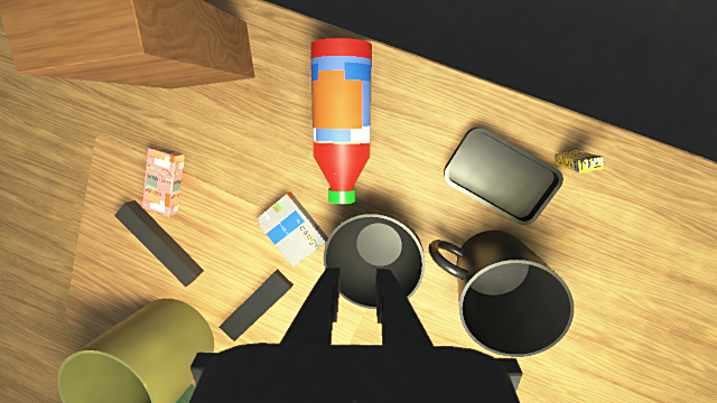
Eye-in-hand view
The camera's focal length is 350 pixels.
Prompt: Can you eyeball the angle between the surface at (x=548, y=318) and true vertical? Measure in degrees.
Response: 4

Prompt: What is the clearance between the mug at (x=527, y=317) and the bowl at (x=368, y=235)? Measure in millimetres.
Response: 6

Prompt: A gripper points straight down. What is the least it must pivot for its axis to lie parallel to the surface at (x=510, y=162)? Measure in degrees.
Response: 90

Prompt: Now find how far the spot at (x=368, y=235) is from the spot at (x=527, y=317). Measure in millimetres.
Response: 189

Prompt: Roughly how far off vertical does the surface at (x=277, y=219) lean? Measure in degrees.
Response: 90

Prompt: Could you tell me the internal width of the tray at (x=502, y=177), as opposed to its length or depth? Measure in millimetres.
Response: 59

